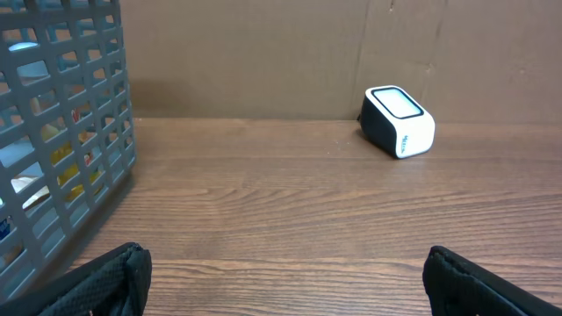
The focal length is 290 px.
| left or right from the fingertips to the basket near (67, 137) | left |
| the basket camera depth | 243 millimetres |
